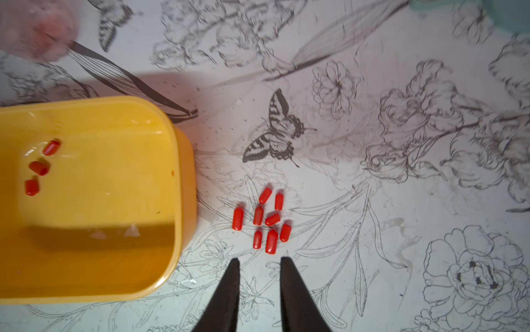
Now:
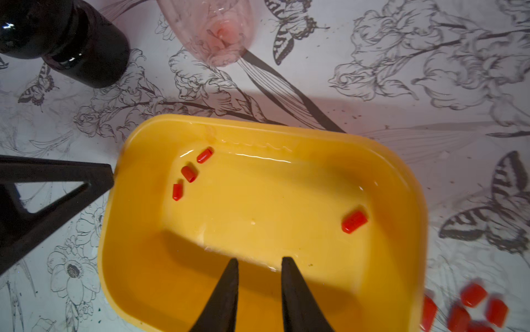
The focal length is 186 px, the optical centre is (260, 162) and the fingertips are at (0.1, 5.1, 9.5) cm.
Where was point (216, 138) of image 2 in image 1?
[57, 129]
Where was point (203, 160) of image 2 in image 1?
[50, 152]
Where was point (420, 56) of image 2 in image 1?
[212, 28]
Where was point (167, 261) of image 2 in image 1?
[34, 252]
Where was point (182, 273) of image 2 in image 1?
[53, 257]
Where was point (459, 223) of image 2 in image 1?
[254, 148]
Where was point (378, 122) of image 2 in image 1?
[191, 86]
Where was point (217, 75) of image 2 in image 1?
[51, 70]
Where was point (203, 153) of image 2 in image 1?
[48, 145]
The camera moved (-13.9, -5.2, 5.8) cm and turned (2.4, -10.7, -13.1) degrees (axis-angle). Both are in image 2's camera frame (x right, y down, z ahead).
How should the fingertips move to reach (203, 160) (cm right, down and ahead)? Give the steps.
In image 1: (50, 152)
Lens distortion: small
With the camera's turn undone = (50, 152) rotated by (-2.4, 10.7, 13.1) degrees = (122, 125)
Parallax in x = 122 − 203 = -81 px
Pixels from centre = 122 − 260 = -138 px
Depth = (focal length × move right − pixels from centre × move ahead) / parallax = (186 × (-13.9) − (-138) × 5.8) / (-81) = (-2585.4 − (-800.4)) / (-81) = -1785 / (-81) = 22.0 cm
Right of the camera = (x − centre x) × depth / focal length = (203 − 260) × 22.0 / 186 = -6.7 cm
Down from the camera = (y − centre y) × depth / focal length = (160 − 162) × 22.0 / 186 = -0.2 cm
Offset = (right, down, depth) − fingertips = (-6.7, -0.2, 22.0) − (0.1, 5.1, 9.5) = (-6.8, -5.3, 12.5) cm
If I closed now, would that point be between the fingertips? no
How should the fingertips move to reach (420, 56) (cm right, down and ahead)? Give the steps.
In image 1: (212, 28)
Lens distortion: small
With the camera's turn undone = (212, 28) rotated by (-2.4, 10.7, 13.1) degrees = (277, 38)
Parallax in x = 277 − 420 = -143 px
Pixels from centre = 277 − 260 = 17 px
Depth = (focal length × move right − pixels from centre × move ahead) / parallax = (186 × (-13.9) − 17 × 5.8) / (-143) = (-2585.4 − 98.6) / (-143) = -2684 / (-143) = 18.8 cm
Right of the camera ≈ 16.2 cm
Down from the camera ≈ -10.0 cm
Offset = (right, down, depth) − fingertips = (16.2, -10.0, 18.8) − (0.1, 5.1, 9.5) = (16.1, -15.1, 9.3) cm
If I closed now, would that point be between the fingertips? no
